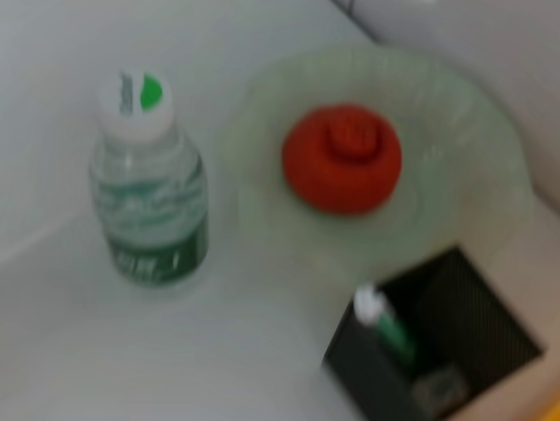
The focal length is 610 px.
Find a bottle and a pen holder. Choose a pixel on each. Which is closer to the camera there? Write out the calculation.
Bottle: at (150, 188), depth ≈ 29.6 cm
Pen holder: at (434, 351), depth ≈ 39.2 cm
Comparison: 29.6 < 39.2
Closer: bottle
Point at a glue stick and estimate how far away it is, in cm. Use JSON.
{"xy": [384, 326], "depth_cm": 31.4}
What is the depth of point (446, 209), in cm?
46.2
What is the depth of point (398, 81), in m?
0.482
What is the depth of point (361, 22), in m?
0.576
